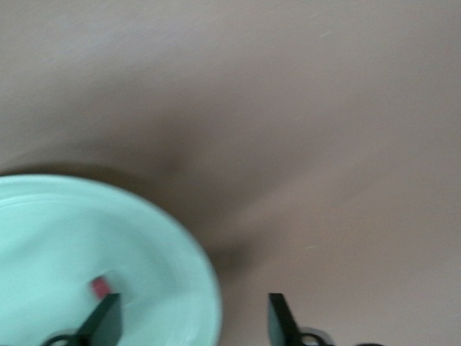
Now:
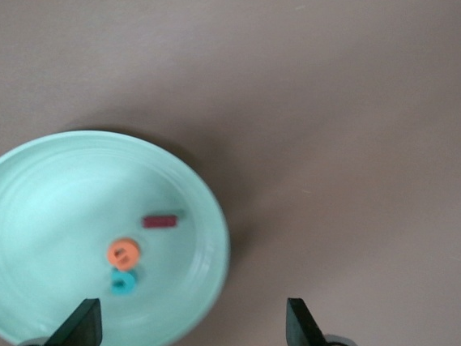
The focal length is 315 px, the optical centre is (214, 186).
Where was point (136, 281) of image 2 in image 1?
out of view
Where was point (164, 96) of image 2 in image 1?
[151, 127]
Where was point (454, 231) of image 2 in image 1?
[458, 286]
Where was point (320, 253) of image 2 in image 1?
[319, 311]
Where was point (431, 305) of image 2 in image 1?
out of view
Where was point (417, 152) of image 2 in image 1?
[431, 203]
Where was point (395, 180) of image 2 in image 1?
[406, 233]
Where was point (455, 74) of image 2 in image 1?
out of view
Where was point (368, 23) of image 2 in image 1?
[397, 58]
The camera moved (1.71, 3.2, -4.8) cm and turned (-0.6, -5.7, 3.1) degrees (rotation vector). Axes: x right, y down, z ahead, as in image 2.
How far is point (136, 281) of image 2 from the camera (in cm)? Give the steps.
Same point in image 1: out of view, so can't triangulate
Depth by eye ≈ 26.2 cm
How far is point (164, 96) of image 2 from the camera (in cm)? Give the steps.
Same point in image 1: (151, 127)
Lens distortion: small
Corrected for the turn = (151, 127) rotated by (0.6, 5.7, -3.1) degrees = (180, 127)
Shift in y = 127 - 96 = 31 px
Pixels from centre = 127 - 186 = -59 px
Depth = (focal length × move down - pixels from centre × move ahead) / shift = (315 × 3.2 - (-59) × (-4.8)) / 31 = (1008 - 283.2) / 31 = 724.8 / 31 = 23.4 cm
